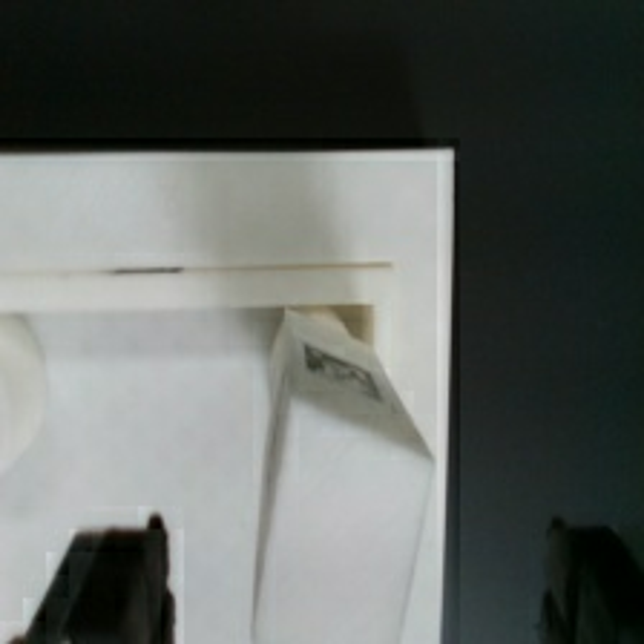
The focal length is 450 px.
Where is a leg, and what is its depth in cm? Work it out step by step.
Position in the image: (352, 461)
Edge pixels: (266, 475), (430, 488)
Size in pixels = √((430 − 266)² + (488 − 475)²) = 165 px
True size ≈ 3.2 cm
Distance from the camera = focal length × true size / size in pixels = 450 × 3.2 / 165 = 8.7 cm
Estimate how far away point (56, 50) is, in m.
0.16
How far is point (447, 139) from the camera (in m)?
0.17
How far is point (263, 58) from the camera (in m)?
0.17
